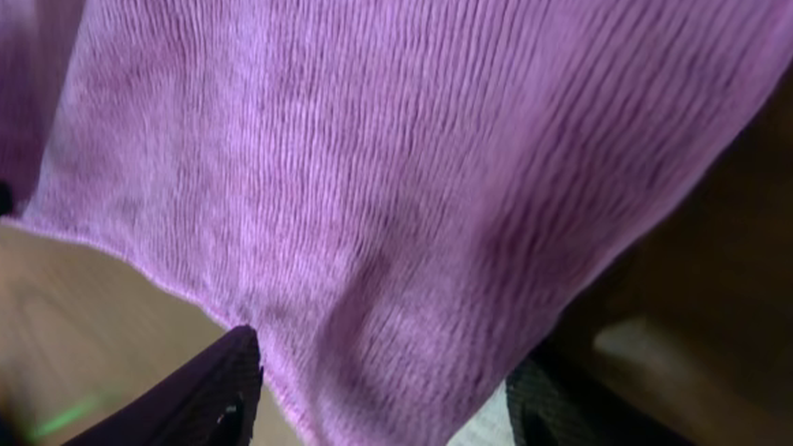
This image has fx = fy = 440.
Only counting the approach direction, the cloth seen at (x=373, y=139) is forward of the fingertip plane by 1.1 inches.
Pointing the TCP at the cloth seen at (x=373, y=139) means moving it in the image up.
